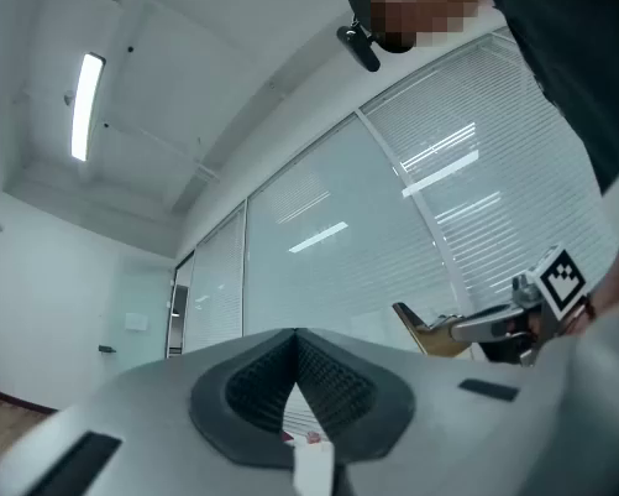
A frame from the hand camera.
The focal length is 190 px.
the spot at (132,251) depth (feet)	6.6
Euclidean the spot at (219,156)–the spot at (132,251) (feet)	6.1
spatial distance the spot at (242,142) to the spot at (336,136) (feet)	5.1
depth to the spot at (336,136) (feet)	3.5
